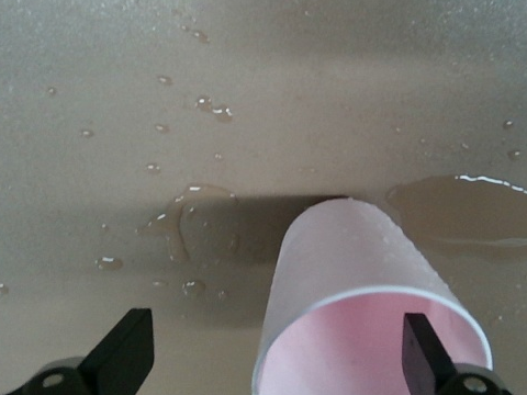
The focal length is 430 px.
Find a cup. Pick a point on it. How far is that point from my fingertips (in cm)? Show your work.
Where the fingertips would meet: pixel (278, 335), depth ~ 16.4 cm
Cup: pixel (349, 277), depth ~ 12.8 cm
Ahead = object depth - fingertip depth = 12.8 - 16.4 = -3.6 cm
Right of the fingertips ~ 2.4 cm
Down from the fingertips ~ -3.1 cm
Total distance = sqrt(ahead**2 + right**2 + down**2) = sqrt((-3.6)**2 + 2.4**2 + (-3.1)**2) = 5.3 cm
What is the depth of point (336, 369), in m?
0.174
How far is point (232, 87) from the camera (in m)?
0.179
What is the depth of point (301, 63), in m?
0.177
